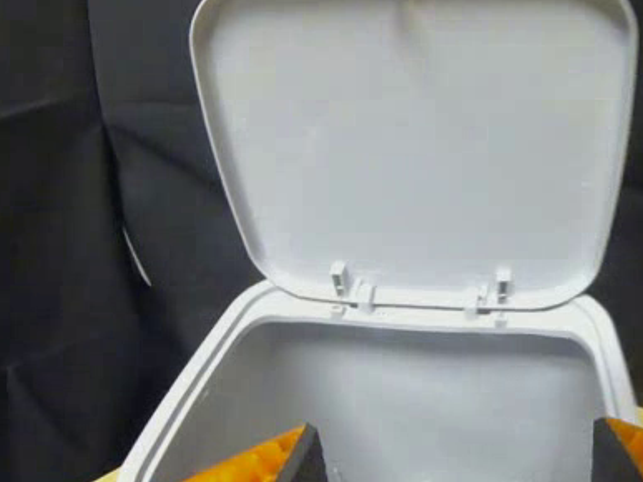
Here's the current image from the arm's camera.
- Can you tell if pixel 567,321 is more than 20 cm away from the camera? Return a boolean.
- True
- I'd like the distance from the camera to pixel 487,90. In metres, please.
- Roughly 0.20 m.
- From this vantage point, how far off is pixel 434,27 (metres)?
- Roughly 0.19 m.
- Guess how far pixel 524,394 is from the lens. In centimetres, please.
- Roughly 30 cm.
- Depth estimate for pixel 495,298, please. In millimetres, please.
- Roughly 279 mm.
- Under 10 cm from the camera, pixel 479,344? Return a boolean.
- False
